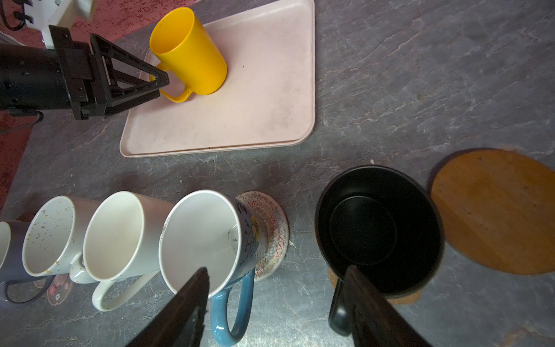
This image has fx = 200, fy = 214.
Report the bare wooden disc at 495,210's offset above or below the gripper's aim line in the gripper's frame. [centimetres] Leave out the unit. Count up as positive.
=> -3.0
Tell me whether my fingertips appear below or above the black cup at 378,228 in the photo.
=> Below.
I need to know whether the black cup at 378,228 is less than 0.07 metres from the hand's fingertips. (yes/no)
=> No.
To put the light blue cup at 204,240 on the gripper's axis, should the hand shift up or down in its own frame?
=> down
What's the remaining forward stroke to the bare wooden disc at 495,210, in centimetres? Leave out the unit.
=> 8.5
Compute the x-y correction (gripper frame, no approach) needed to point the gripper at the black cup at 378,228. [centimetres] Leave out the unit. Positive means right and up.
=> (11.7, -6.5)
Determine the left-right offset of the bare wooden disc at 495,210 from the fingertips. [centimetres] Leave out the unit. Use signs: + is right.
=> 21.3
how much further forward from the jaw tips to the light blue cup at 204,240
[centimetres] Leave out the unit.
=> 9.7
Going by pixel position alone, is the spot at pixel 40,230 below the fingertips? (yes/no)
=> No.
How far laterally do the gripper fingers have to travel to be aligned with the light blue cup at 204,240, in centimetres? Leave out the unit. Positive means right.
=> -7.4
